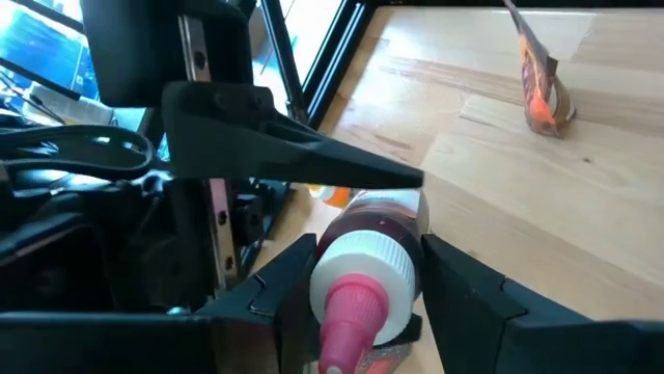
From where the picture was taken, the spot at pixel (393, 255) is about 8.3 centimetres away.
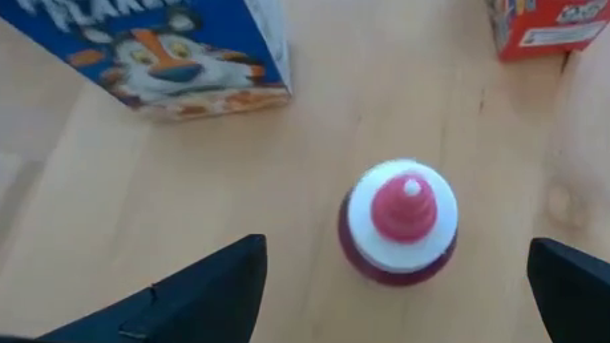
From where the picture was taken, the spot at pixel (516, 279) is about 18.1 centimetres away.
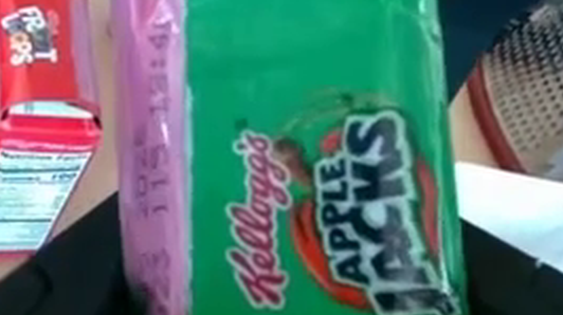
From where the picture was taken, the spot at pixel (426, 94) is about 7.1 centimetres away.
